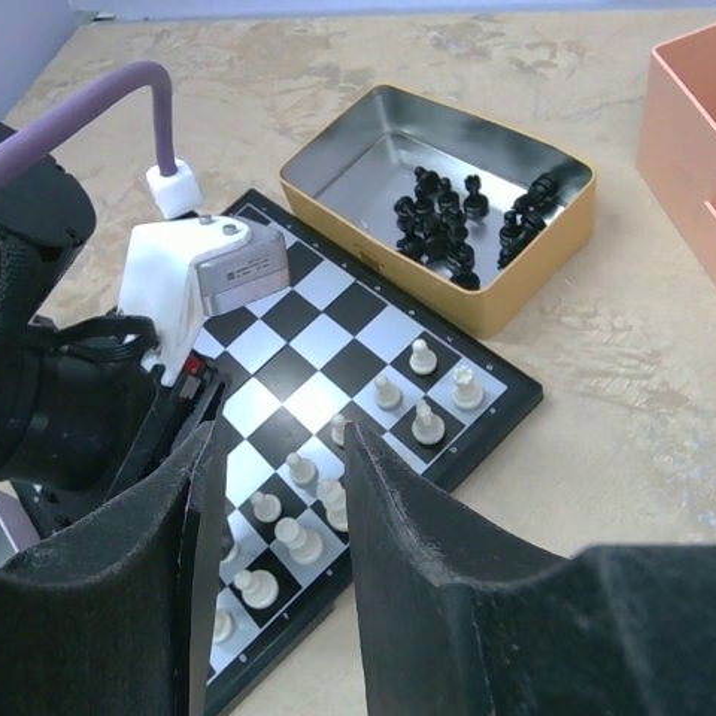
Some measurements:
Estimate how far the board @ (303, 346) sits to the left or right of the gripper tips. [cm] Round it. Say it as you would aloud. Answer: One centimetre right
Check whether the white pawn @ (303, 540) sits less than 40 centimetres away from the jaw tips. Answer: Yes
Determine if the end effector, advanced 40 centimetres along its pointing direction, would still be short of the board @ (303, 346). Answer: No
